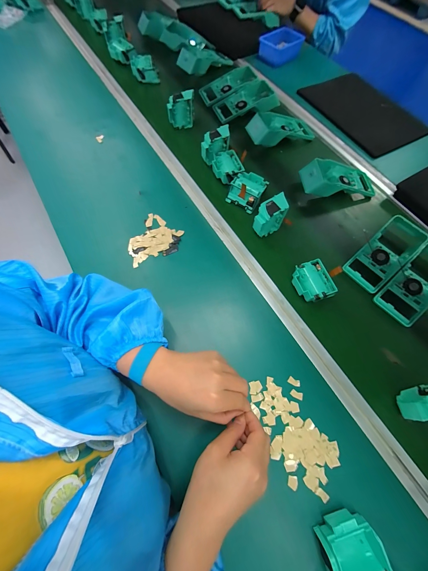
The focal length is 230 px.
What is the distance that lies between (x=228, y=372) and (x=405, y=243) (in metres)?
0.516

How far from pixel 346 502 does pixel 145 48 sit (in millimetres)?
1341

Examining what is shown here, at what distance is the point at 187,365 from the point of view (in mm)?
291

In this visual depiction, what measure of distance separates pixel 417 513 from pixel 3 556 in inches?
19.37

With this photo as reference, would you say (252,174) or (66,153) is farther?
(66,153)

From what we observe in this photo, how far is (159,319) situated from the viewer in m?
0.347

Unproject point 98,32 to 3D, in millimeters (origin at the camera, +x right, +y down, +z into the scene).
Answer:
(-428, -933, 859)

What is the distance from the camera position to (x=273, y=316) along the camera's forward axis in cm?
45.6

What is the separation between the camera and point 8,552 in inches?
5.76

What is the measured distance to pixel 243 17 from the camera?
0.921 m

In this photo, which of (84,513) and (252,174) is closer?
(84,513)

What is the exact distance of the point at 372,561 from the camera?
30.1 centimetres

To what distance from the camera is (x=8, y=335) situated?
0.223 metres

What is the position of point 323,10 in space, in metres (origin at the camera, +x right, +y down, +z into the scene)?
(0.433, -1.091, 0.923)

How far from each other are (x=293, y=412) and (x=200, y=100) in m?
0.876

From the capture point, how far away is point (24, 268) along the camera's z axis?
337 mm

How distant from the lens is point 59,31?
32.84 inches

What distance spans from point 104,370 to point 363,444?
16.26 inches

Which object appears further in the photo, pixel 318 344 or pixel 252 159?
pixel 252 159

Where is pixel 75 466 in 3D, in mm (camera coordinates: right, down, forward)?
(-124, 162, 209)

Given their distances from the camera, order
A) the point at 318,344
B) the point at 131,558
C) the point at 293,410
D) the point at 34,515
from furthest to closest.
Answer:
the point at 318,344 → the point at 293,410 → the point at 131,558 → the point at 34,515

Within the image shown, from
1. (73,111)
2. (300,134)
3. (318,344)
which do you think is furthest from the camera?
(73,111)

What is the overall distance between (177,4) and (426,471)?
68.89 inches
